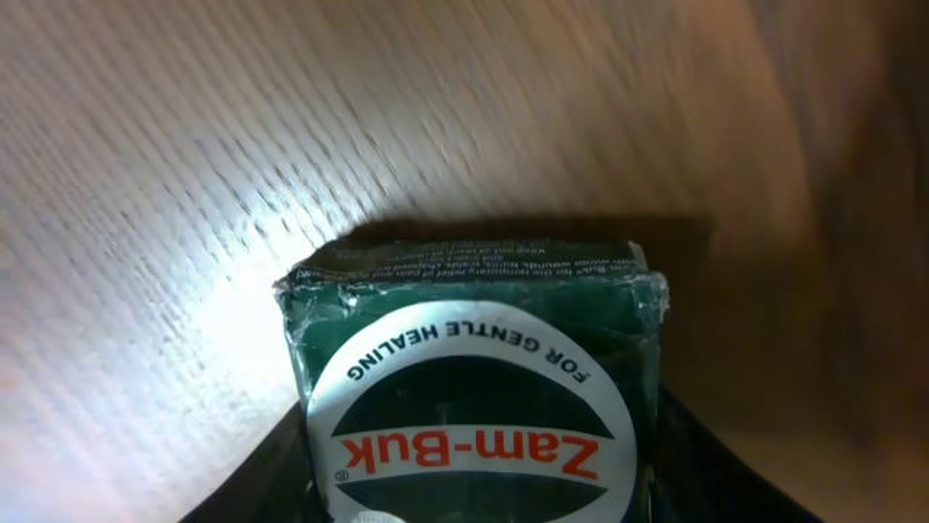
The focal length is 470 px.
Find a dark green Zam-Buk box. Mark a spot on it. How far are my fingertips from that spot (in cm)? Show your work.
Where the fingertips would meet: pixel (459, 432), depth ~ 9.5 cm
Dark green Zam-Buk box: pixel (475, 343), depth ~ 6.7 cm
Ahead = object depth - fingertip depth = 6.7 - 9.5 = -2.8 cm
Right of the fingertips ~ 0.2 cm
Down from the fingertips ~ -2.3 cm
Distance = sqrt(ahead**2 + right**2 + down**2) = sqrt((-2.8)**2 + 0.2**2 + (-2.3)**2) = 3.6 cm
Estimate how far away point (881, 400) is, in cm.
9.0
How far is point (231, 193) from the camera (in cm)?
10.2
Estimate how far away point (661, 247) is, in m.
0.09
